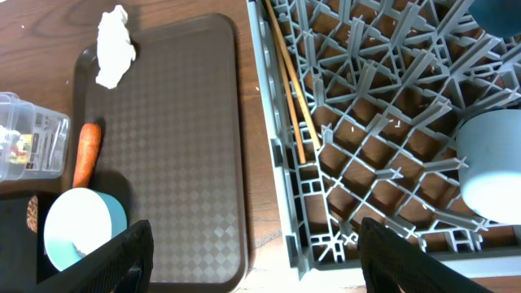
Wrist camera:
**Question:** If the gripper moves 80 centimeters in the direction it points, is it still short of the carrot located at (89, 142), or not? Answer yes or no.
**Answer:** No.

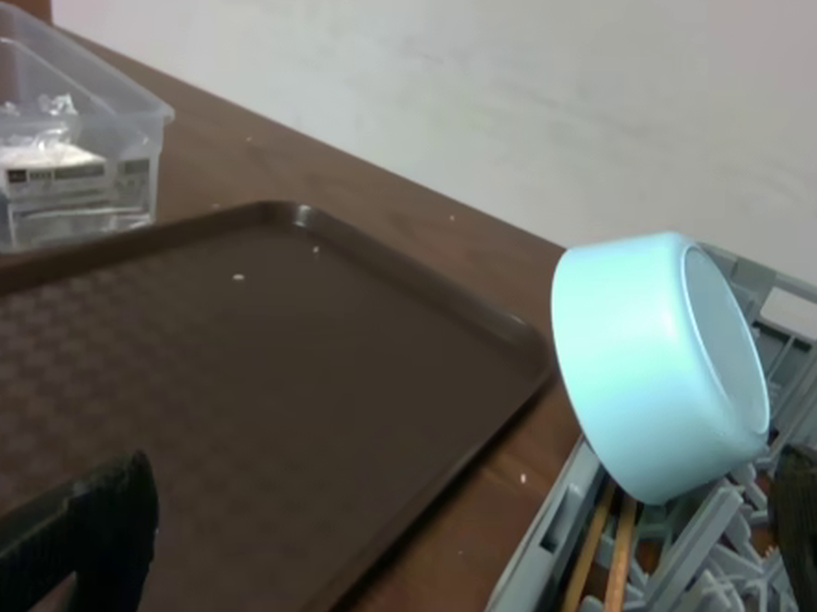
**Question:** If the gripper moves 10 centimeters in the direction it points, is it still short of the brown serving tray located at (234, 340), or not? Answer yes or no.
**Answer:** Yes.

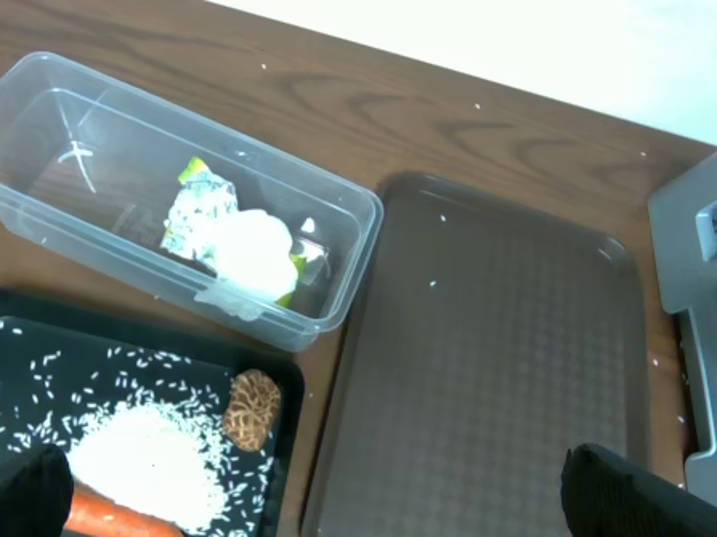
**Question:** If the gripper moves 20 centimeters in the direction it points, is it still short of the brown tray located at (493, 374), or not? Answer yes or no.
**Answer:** Yes.

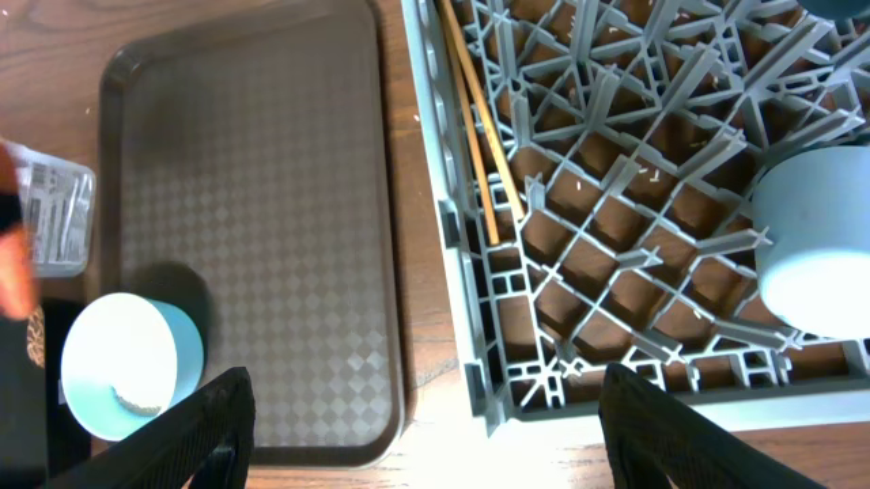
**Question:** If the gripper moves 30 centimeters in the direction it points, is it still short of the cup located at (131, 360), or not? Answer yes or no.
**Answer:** No.

